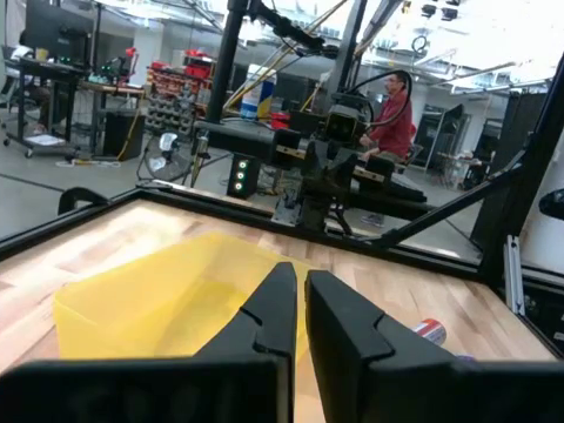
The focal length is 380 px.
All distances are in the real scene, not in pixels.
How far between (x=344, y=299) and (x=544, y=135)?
29.71 inches

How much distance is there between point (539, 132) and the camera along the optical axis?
0.674 m

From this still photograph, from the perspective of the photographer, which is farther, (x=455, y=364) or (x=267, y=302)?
(x=267, y=302)

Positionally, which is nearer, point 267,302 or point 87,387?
point 87,387

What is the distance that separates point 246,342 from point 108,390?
0.098 ft

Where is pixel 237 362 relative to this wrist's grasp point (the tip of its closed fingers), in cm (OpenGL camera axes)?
(-1.1, 0.5, 7.3)

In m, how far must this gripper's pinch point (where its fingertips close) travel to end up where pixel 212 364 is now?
0.074

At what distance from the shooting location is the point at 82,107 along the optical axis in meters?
4.013

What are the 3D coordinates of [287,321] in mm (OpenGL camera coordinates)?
(1, -21, -72)

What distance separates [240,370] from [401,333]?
40mm

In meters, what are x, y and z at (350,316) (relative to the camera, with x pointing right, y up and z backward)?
(0.013, -0.020, -0.074)

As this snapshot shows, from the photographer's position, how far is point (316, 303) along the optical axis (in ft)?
0.288

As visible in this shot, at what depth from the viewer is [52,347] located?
0.387 meters

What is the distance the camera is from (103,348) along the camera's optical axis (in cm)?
27.2

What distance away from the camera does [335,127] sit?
0.557 meters

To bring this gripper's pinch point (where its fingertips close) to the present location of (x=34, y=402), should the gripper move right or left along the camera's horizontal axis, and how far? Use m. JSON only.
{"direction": "left", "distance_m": 0.030}

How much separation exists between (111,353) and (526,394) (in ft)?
0.951

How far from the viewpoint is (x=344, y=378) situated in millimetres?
71

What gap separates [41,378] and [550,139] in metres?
0.816

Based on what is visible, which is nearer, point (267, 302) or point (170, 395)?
point (170, 395)

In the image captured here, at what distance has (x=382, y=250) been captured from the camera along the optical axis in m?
0.893

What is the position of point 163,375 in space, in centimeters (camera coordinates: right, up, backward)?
(-1.1, -1.6, -3.6)

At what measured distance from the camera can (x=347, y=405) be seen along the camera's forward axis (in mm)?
70

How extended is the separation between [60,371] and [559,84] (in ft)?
2.654
